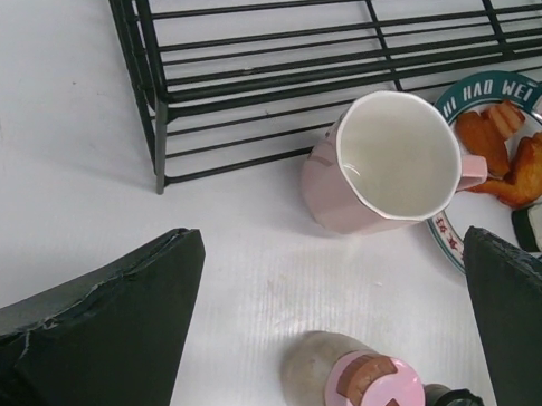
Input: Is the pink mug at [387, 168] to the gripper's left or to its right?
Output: right
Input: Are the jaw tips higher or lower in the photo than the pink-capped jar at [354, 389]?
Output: higher
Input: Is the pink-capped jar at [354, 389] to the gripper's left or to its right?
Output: right
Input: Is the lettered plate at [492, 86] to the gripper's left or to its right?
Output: right
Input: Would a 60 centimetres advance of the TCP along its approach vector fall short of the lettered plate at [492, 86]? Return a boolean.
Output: false
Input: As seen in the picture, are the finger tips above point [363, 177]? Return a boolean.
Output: false
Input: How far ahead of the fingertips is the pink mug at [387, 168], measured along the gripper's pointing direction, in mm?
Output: approx. 152 millimetres
